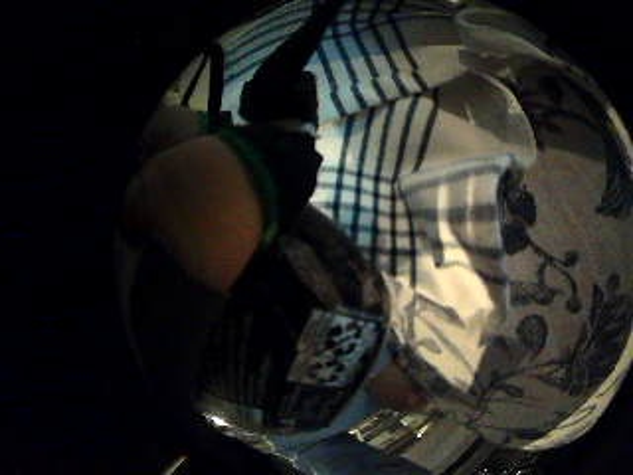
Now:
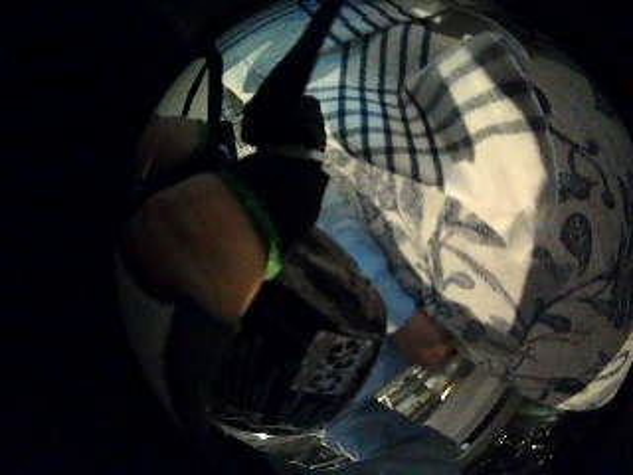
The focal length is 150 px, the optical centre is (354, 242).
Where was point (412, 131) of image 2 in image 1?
[397, 229]
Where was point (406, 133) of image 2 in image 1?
[391, 232]
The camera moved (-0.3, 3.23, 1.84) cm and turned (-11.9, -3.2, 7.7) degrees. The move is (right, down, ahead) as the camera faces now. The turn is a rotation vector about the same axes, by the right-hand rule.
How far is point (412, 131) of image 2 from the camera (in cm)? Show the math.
In image 1: (397, 229)
Lens distortion: too large to triangulate
Estimated depth ≈ 6.8 cm
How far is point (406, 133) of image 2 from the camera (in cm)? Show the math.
In image 1: (391, 232)
Lens distortion: too large to triangulate
Estimated depth ≈ 6.8 cm
